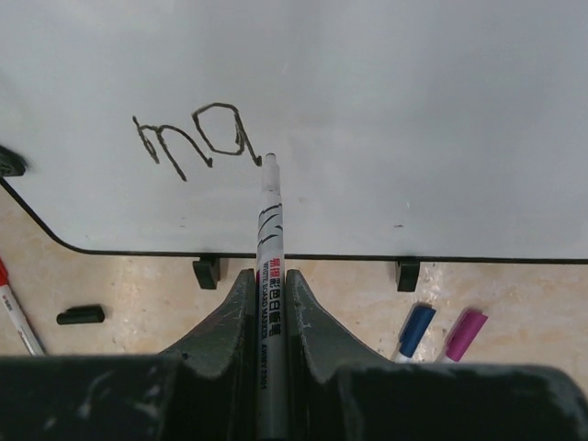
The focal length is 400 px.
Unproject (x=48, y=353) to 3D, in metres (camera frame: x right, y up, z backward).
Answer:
(-0.224, -0.121, -0.354)

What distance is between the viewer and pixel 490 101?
0.612ft

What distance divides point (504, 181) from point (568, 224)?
62mm

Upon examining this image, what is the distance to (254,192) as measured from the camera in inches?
9.80

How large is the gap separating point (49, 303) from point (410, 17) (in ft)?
1.20

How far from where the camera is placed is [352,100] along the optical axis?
0.628ft

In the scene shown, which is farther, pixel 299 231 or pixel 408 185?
pixel 299 231

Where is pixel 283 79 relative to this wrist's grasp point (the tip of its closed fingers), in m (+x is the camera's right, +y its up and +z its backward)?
(0.002, 0.087, -0.036)

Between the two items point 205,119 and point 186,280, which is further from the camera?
point 186,280

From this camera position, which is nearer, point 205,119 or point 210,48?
point 210,48

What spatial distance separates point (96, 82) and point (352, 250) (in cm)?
19.1

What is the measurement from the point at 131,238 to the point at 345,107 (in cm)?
19.3

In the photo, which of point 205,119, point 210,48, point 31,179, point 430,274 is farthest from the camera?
point 430,274

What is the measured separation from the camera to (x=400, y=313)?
1.027ft

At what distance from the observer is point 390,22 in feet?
0.53

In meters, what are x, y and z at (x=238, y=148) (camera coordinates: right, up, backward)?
(-0.031, 0.040, -0.221)

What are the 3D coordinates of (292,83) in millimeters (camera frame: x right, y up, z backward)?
(-1, 64, -187)

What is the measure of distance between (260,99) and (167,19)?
0.05 meters

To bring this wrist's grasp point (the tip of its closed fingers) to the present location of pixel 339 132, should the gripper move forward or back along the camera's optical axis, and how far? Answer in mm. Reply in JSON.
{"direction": "forward", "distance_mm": 58}

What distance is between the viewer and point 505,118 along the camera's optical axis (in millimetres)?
193

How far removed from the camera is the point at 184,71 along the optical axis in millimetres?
186

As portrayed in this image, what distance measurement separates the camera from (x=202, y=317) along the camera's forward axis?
0.33 metres

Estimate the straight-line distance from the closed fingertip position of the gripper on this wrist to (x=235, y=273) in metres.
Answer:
0.18

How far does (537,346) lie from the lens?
0.30m

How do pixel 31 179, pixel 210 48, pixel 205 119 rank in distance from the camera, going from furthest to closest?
pixel 31 179 > pixel 205 119 > pixel 210 48

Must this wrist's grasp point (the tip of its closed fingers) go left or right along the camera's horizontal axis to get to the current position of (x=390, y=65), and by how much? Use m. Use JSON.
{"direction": "right", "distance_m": 0.049}

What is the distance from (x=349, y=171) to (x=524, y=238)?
13.0cm
